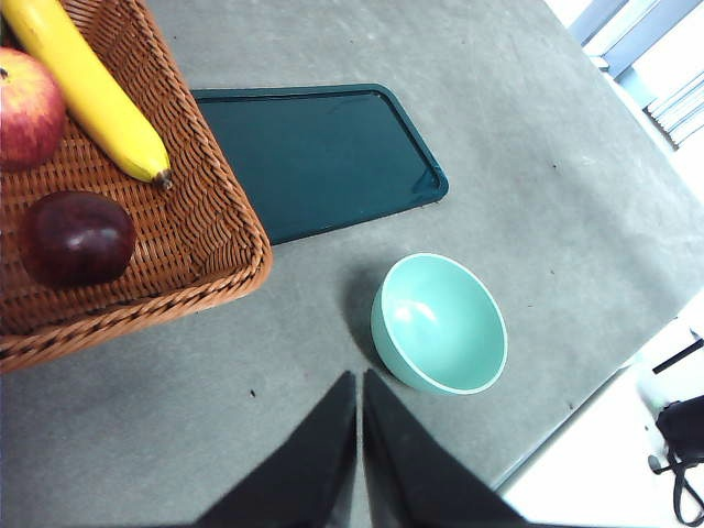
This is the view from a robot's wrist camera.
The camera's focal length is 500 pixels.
the bowl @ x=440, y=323 lateral position vs fingertips:
Right 7.3 cm
TCP to the tray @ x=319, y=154 along tool axis:
39.9 cm
the plum depth along approach from the gripper tips:
16.4 cm
the banana distance (gripper tips):
33.3 cm
jaw tips to the bowl forward along the gripper's pointing direction:
30.6 cm
the apple forward offset from the jaw tips along the tool axis:
20.8 cm
required lateral move for the tray:
Left
